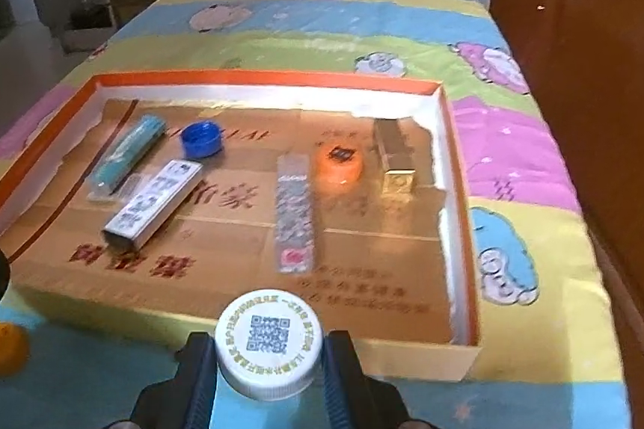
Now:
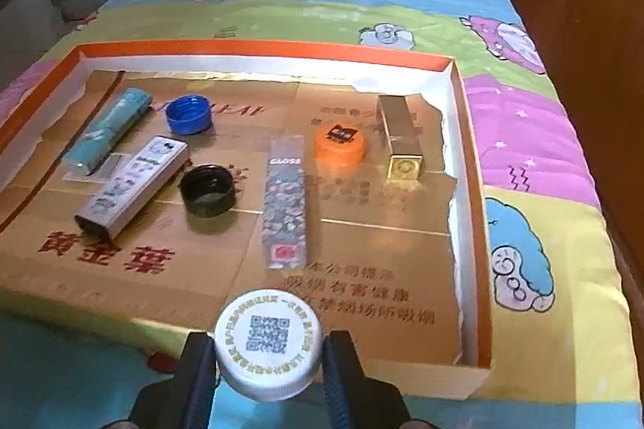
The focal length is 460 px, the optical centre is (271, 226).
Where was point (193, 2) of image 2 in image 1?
[198, 34]
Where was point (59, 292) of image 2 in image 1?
[91, 296]
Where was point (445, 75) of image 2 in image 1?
[434, 99]
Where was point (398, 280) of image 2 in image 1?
[396, 279]
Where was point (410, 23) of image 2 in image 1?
[402, 51]
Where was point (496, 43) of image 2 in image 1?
[482, 67]
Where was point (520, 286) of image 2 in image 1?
[506, 283]
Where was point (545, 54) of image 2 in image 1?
[530, 74]
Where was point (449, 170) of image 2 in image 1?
[439, 184]
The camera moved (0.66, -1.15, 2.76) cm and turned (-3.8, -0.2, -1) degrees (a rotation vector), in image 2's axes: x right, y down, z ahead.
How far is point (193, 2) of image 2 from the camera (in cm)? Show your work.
Same point in image 1: (198, 34)
Lens distortion: too large to triangulate
Depth by eye ≈ 46.3 cm
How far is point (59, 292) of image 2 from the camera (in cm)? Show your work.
Same point in image 1: (91, 296)
Lens distortion: too large to triangulate
Depth by eye ≈ 19.9 cm
